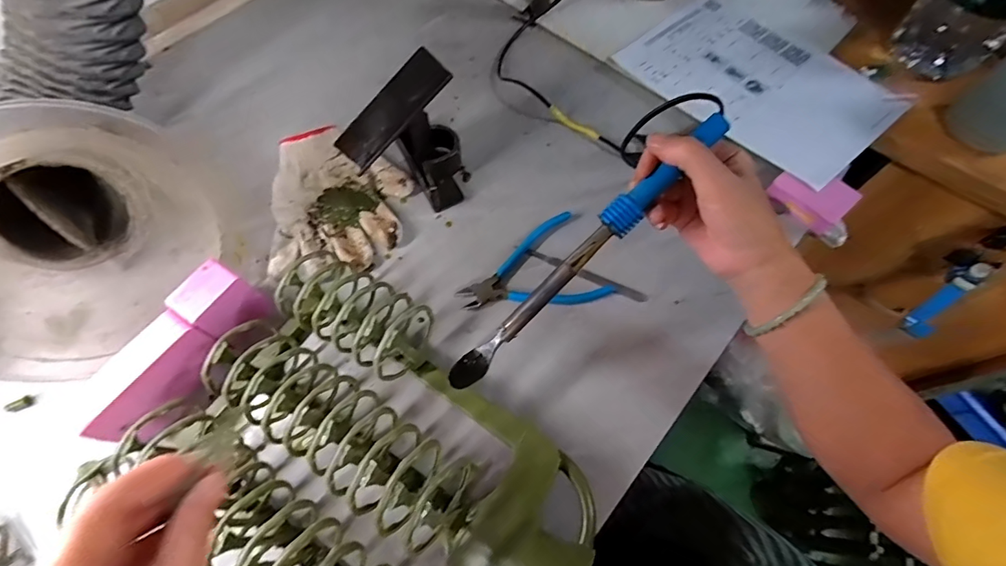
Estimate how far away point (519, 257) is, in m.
0.46
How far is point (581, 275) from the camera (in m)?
0.47
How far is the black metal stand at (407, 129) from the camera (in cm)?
47.4
